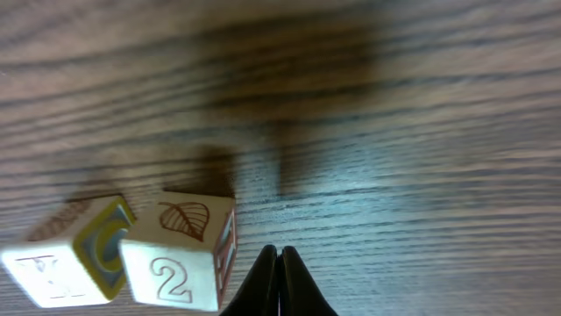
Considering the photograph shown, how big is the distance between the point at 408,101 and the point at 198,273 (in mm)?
86

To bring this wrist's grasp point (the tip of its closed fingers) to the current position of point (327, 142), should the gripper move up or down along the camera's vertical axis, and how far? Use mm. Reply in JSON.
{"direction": "up", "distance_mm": 40}

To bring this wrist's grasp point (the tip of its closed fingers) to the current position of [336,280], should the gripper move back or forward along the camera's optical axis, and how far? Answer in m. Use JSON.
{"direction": "forward", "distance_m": 0.032}

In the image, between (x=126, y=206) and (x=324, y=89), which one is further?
(x=126, y=206)

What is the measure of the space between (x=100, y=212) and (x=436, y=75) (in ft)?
0.411

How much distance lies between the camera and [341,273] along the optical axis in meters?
0.125

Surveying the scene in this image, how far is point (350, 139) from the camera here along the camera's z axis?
3.82 inches

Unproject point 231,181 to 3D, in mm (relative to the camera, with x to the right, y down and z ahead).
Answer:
(-18, 9, 109)

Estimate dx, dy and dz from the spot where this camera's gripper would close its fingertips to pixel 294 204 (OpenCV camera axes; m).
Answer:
(0.006, -0.016, 0.017)

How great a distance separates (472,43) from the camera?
3.16 inches

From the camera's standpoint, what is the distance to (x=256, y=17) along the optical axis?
83 mm

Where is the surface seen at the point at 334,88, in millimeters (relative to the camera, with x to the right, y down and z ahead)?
(18, -22, 90)

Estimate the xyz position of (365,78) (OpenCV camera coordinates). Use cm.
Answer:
(2.7, -2.4, 8.8)

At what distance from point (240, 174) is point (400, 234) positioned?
67 millimetres

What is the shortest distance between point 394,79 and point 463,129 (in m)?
0.029

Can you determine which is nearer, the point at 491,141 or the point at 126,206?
the point at 491,141

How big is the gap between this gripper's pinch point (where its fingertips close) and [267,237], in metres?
0.026

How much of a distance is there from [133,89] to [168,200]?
0.137 ft

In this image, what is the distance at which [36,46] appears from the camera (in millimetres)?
94

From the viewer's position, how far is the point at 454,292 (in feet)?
0.403

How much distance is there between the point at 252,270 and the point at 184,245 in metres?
0.027

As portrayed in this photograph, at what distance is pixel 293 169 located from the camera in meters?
0.105

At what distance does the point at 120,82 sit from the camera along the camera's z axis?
0.316 ft

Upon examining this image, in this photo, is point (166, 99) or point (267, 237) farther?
point (267, 237)

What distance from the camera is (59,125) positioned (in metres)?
0.106
